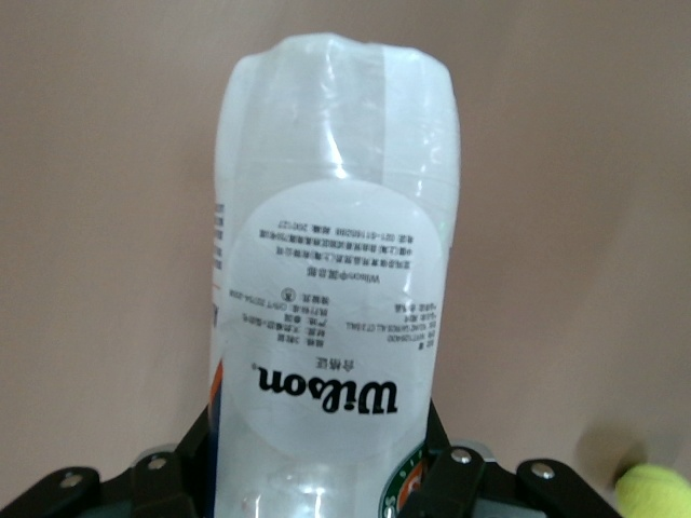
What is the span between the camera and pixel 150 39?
22.5cm

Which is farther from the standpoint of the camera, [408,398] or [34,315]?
[34,315]

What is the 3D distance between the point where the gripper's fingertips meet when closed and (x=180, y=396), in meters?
0.173

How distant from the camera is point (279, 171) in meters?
0.112

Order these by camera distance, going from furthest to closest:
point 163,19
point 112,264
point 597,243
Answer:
point 597,243
point 112,264
point 163,19

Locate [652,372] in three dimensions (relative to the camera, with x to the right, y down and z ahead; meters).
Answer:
(0.276, 0.102, 0.375)

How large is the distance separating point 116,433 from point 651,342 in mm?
440

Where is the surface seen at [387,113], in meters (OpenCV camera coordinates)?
(0.011, -0.041, 0.116)

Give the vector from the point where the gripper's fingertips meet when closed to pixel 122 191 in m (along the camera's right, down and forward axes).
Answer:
(-0.123, -0.101, 0.082)

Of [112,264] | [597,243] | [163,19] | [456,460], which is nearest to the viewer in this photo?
[456,460]

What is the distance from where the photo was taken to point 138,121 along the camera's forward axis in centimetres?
23.6

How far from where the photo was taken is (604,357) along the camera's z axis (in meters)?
0.358

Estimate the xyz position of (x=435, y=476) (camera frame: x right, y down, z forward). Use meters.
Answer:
(0.022, 0.054, 0.103)

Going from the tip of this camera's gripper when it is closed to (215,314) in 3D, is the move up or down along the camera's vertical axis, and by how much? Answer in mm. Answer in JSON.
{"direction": "up", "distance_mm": 44}

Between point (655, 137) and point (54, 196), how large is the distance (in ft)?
1.321

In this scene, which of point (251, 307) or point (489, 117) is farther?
point (489, 117)

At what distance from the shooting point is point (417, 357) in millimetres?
121

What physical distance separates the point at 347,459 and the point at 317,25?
0.227 meters

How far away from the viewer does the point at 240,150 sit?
11.7cm

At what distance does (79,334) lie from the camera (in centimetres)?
26.7

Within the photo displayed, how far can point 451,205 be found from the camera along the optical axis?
0.125 metres

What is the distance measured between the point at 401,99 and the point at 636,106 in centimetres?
26.3

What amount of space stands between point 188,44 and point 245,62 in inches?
5.43

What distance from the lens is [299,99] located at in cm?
11.3

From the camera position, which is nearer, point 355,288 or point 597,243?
point 355,288

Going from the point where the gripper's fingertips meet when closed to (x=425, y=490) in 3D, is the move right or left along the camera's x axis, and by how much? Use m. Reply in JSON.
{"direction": "right", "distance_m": 0.028}
